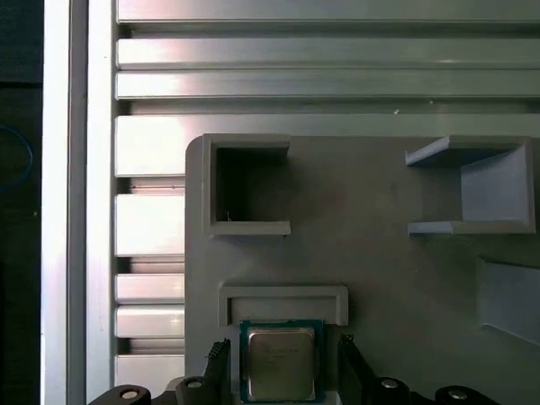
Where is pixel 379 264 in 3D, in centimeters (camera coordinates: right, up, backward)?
(5.3, -3.0, -17.1)

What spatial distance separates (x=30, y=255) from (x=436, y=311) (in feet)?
3.738

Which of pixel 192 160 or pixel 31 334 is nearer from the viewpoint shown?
pixel 192 160

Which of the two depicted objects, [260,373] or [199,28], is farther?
[199,28]

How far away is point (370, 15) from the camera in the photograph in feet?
0.611

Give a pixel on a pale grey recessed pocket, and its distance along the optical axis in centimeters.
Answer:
[284, 296], 15.9 centimeters

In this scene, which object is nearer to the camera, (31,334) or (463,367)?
(463,367)

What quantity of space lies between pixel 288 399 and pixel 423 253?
0.092 meters

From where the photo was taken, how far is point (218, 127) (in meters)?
0.181

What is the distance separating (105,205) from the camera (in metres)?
0.176

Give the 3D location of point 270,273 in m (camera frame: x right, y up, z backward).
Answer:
(0.000, -0.034, -0.169)

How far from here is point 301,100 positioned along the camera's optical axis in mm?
184

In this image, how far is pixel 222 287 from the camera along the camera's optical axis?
0.158 meters

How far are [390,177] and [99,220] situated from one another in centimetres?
14.5

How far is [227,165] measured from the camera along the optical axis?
0.163 meters

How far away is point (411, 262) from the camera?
172mm

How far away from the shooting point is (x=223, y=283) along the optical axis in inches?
6.60

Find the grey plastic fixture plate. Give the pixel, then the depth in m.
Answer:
(398, 280), 0.171 m

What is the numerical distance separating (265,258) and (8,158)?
3.801ft
